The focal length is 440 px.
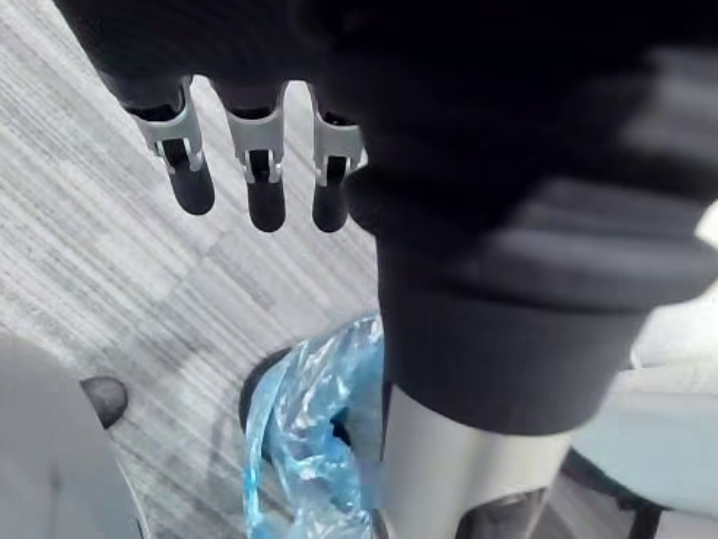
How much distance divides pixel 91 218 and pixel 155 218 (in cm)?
7.0

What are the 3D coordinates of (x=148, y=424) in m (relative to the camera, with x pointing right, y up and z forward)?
(-0.253, -0.185, 0.519)

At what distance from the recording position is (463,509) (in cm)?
7.2

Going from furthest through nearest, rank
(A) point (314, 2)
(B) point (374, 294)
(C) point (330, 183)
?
1. (B) point (374, 294)
2. (C) point (330, 183)
3. (A) point (314, 2)

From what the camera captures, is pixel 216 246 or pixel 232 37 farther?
pixel 216 246

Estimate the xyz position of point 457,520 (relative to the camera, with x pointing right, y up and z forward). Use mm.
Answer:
(17, -42, 74)

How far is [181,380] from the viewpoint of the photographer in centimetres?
54.6

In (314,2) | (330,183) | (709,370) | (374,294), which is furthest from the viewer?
(374,294)

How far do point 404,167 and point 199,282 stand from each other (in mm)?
557

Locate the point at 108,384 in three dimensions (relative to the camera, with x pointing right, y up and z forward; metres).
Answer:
(-0.282, -0.130, 0.489)

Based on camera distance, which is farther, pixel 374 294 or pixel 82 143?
pixel 374 294

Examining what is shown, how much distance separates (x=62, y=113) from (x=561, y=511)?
1.034m

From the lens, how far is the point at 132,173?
1.824ft

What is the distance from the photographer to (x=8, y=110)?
1.652 ft

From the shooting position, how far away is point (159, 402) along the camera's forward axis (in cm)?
53.0

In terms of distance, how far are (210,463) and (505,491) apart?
1.847 feet

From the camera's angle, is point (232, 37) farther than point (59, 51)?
No

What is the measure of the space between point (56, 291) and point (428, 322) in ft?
1.832

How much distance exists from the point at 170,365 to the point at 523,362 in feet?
1.820

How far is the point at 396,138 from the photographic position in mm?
62

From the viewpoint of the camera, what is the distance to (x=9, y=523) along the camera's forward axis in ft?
0.585

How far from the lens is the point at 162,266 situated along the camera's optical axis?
55.5 cm

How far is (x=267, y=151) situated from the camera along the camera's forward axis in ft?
0.515
